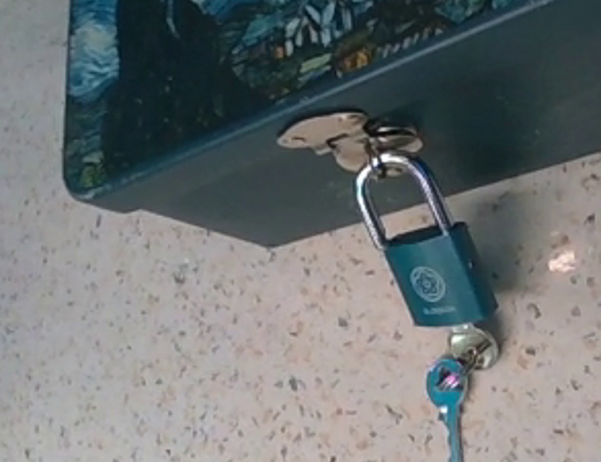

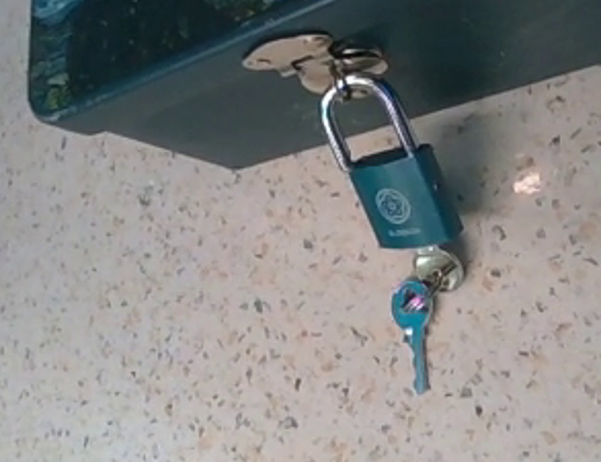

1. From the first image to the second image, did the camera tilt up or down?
down
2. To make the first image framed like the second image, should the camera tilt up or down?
down
